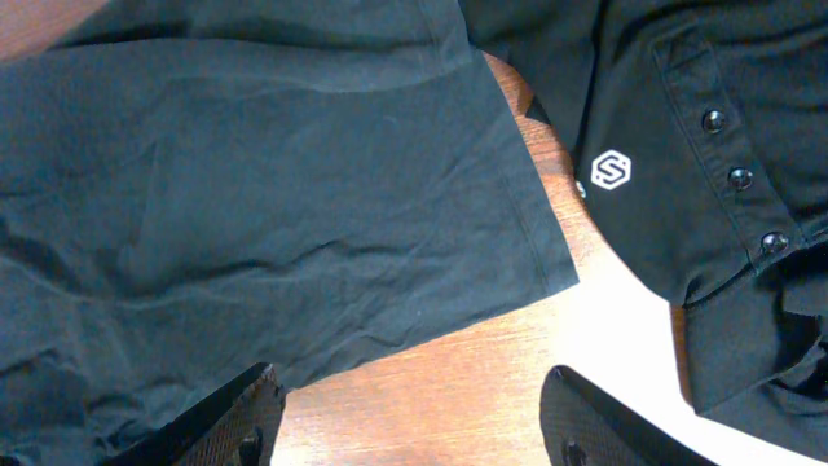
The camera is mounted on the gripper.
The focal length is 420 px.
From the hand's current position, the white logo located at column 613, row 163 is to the right.
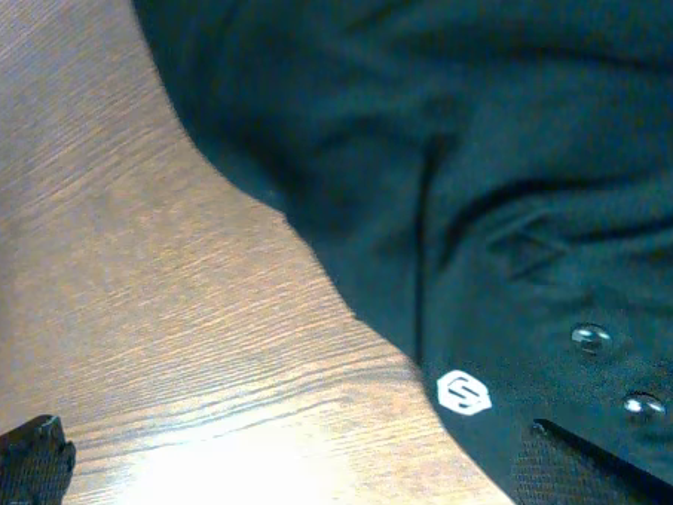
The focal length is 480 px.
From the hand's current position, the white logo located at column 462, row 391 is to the right.
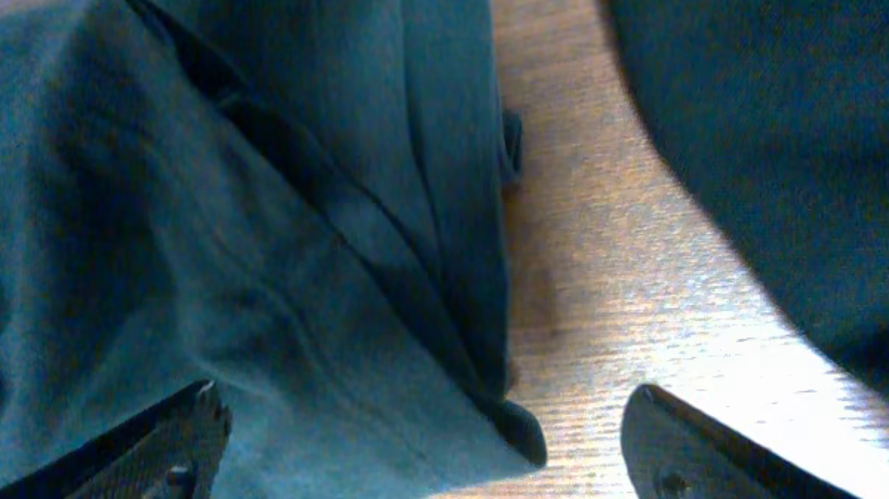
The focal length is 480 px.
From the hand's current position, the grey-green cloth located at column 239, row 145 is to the left.
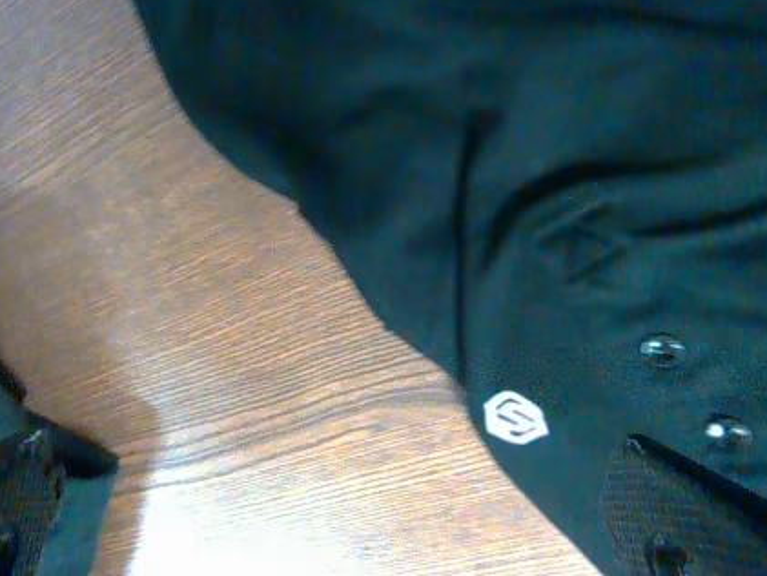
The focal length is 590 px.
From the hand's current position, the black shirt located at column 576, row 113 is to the right.
